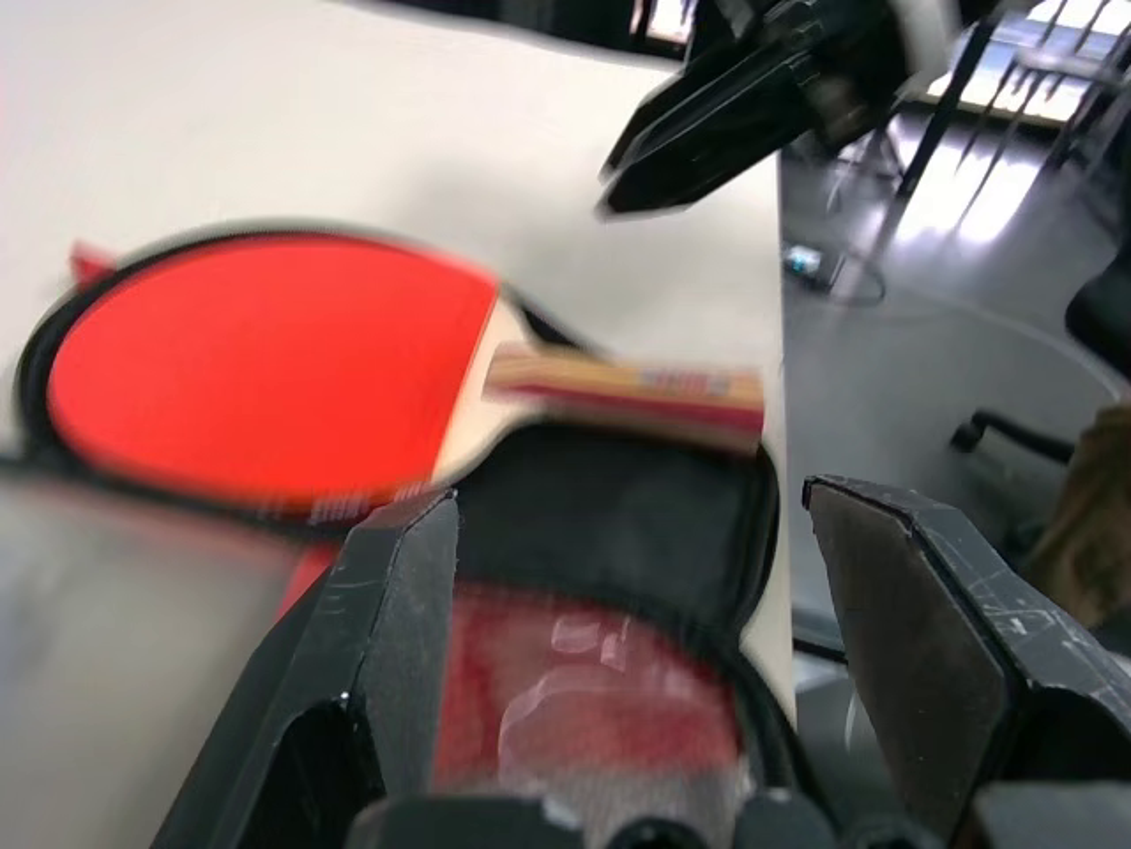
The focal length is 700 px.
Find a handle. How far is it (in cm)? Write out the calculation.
Location: (713, 407)
Edge pixels: (491, 363), (762, 414)
Span in the image = √((762 − 491)² + (414 − 363)²) = 276 px
Physical span ≈ 9.7 cm
Distance from the camera = focal length × physical span / span in the image = 700 × 9.7 / 276 = 24.6 cm
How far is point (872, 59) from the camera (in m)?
0.20
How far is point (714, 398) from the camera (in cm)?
23.8
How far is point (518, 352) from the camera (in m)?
0.26
